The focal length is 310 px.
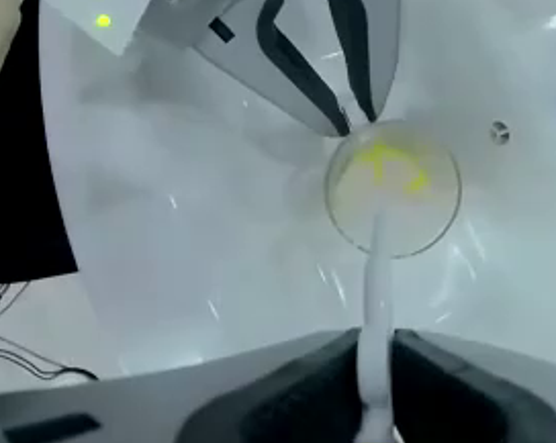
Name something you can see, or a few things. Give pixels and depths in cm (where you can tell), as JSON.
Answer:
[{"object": "cup", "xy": [393, 186]}, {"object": "handle", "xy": [375, 343], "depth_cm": 9.7}]

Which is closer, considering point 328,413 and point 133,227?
point 328,413

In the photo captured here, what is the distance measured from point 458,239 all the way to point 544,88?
127 mm

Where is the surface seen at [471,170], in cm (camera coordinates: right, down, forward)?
(11.4, -3.0, 15.8)

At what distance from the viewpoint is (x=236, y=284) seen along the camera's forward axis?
0.166 meters

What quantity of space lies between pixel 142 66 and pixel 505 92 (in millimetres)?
231

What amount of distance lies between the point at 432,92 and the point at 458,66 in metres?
0.029

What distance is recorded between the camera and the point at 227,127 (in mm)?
169

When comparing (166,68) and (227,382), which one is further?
(166,68)

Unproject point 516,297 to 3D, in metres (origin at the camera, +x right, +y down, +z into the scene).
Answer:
(0.140, 0.052, 0.149)

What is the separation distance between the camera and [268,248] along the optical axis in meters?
0.167

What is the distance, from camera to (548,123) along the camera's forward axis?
0.144m

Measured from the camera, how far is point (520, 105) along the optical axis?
151 millimetres

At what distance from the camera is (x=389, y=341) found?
0.098 m

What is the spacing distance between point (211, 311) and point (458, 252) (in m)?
0.141

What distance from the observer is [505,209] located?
15.1 centimetres

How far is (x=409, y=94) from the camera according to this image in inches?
6.44
